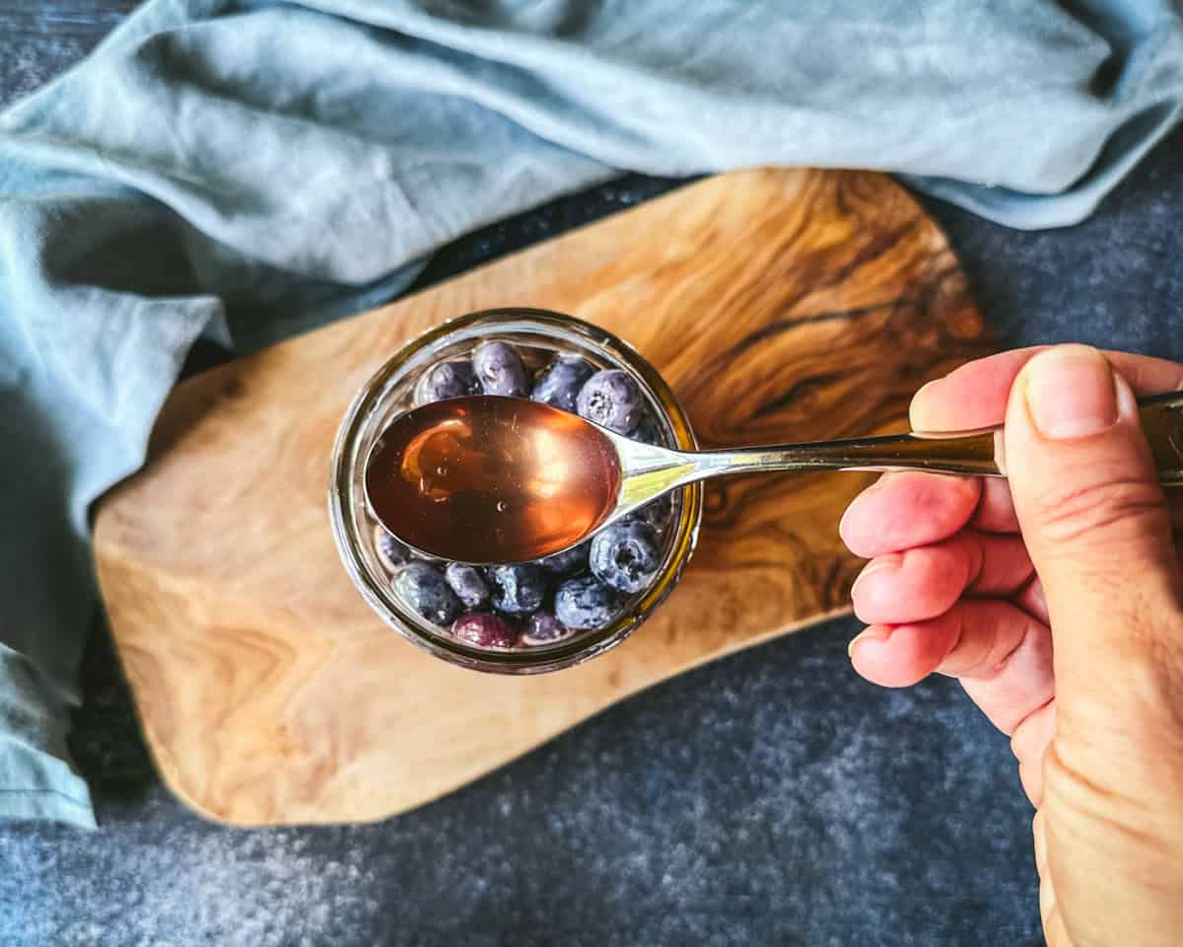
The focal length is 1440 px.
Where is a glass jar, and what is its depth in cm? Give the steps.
Location: (400, 398)
Edge pixels: (463, 316), (542, 671)
Size in pixels = sqrt((542 - 463)^2 + (671 - 316)^2) = 364 px
Actual size: about 8.0 cm
Depth = focal length * actual size / size in pixels = 1440 * 8.0 / 364 = 31.6 cm
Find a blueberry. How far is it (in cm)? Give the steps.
Location: (626, 555)
Edge pixels: (596, 576), (656, 533)
Size in pixels = sqrt((656 - 596)^2 + (576 - 533)^2) = 74 px
Actual size: about 1.6 cm
Depth = focal length * actual size / size in pixels = 1440 * 1.6 / 74 = 31.1 cm
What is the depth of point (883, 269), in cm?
35.2
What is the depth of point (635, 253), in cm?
35.2
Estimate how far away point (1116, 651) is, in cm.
27.4
